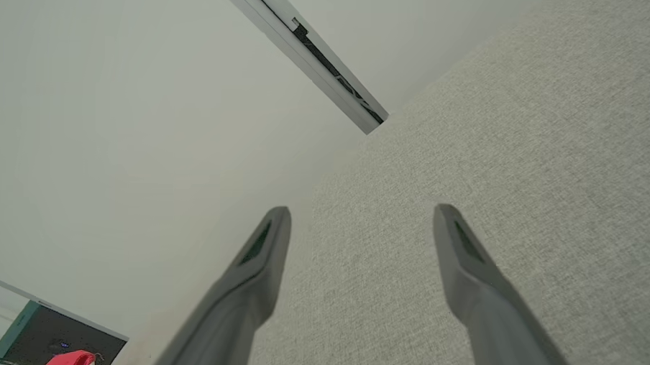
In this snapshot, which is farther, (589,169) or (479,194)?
(479,194)

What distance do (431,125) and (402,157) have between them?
0.140ft

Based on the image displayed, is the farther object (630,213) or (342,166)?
(342,166)

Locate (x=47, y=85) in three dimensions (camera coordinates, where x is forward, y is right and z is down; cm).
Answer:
(71.3, -52.4, -18.5)

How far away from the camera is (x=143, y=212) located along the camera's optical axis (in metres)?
0.870

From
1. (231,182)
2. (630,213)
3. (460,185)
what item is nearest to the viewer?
(630,213)

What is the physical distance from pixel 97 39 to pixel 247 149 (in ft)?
1.062

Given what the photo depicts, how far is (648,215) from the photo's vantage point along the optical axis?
0.486 ft

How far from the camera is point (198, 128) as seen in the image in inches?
29.69

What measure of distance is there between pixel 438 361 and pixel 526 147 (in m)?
0.146

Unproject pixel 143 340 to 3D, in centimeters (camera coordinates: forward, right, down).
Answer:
(56.3, -27.5, 24.2)

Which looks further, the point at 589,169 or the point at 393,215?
the point at 393,215

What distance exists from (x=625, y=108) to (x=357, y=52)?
0.533 meters

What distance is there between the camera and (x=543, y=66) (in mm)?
268

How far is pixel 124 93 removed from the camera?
71.9 cm

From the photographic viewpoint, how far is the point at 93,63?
27.19 inches

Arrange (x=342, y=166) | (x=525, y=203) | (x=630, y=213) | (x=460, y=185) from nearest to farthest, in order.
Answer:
(x=630, y=213)
(x=525, y=203)
(x=460, y=185)
(x=342, y=166)

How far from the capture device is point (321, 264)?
312 mm

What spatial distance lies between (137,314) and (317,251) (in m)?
0.959

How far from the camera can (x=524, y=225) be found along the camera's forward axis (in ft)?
0.624

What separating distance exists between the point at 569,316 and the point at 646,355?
3.0cm

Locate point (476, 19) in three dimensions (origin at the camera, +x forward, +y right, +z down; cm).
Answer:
(62.9, 27.7, -30.0)

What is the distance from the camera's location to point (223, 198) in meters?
0.845
